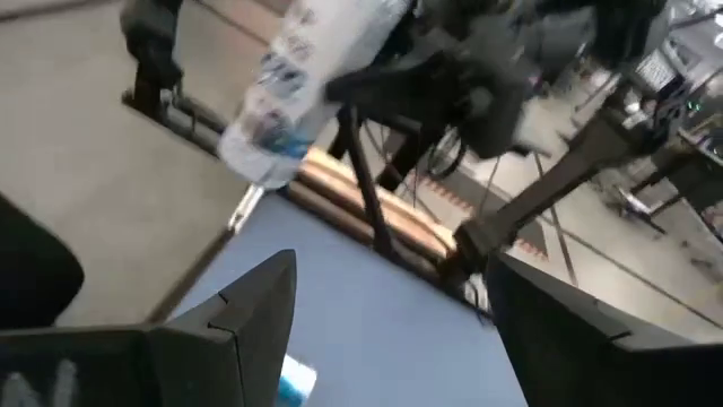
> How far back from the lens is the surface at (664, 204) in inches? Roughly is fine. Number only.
155
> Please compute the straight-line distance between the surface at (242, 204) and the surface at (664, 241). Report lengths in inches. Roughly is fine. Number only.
197
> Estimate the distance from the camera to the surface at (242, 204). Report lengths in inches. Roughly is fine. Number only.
22
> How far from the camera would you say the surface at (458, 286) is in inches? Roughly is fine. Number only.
26
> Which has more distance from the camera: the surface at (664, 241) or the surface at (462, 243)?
surface at (664, 241)
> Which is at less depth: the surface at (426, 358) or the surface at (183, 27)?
surface at (426, 358)
